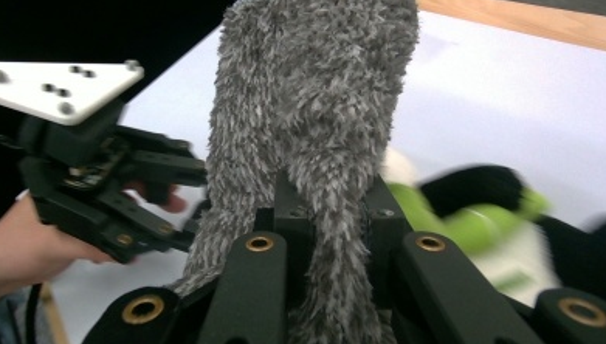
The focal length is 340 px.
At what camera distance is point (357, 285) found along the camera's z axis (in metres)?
0.076

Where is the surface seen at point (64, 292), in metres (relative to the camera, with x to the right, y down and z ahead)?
(-0.243, 0.122, 0.336)

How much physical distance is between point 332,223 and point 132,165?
0.691ft

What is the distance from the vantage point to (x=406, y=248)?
0.232 ft

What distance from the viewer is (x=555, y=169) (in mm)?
250

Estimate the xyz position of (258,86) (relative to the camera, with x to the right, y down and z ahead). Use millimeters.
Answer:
(-14, -27, 106)

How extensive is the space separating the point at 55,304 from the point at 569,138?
485 millimetres

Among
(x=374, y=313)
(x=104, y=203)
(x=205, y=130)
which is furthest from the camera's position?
(x=205, y=130)

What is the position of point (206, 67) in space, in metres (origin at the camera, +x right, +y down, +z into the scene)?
(-0.135, -0.147, 0.470)

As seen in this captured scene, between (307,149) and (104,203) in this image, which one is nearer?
(307,149)

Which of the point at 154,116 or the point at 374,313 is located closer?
the point at 374,313

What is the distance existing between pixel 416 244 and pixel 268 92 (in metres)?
0.062

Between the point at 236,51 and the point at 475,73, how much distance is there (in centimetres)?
28.3

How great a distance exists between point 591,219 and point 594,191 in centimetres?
2.2

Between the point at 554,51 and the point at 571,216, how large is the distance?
0.540ft

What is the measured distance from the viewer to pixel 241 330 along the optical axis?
0.050 m

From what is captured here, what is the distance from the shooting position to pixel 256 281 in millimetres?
61

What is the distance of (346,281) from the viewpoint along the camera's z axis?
0.076 metres

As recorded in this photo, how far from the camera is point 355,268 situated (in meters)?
0.077

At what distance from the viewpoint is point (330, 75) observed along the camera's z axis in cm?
9.3

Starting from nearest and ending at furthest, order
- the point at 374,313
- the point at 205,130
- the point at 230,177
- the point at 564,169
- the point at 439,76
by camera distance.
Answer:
the point at 374,313 < the point at 230,177 < the point at 564,169 < the point at 439,76 < the point at 205,130

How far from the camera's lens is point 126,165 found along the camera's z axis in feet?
0.788

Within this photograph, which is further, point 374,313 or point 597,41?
point 597,41
